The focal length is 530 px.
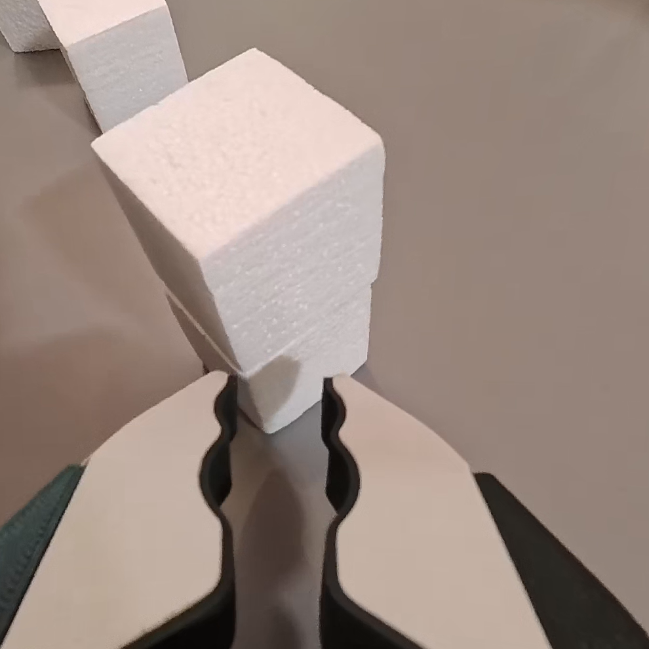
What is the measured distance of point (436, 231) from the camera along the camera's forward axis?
23.7 centimetres

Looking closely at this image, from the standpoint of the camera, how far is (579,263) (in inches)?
8.78

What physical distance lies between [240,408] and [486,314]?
101 millimetres

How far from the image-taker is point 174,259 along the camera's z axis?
0.124m

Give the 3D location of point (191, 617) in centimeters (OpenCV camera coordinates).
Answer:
(-1.7, 3.8, 6.2)

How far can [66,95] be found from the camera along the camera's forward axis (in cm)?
30.6

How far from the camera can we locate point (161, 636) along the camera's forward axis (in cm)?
6.0

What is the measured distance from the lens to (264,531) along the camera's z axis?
16.7 cm

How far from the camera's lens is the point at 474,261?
0.742 ft

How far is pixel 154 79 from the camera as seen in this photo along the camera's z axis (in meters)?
0.271

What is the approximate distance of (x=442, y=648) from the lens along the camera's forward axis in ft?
0.203

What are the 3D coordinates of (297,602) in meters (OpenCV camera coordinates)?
(-0.009, 0.088, 0.155)

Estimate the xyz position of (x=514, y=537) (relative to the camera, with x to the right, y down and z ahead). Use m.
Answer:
(0.029, 0.034, 0.081)
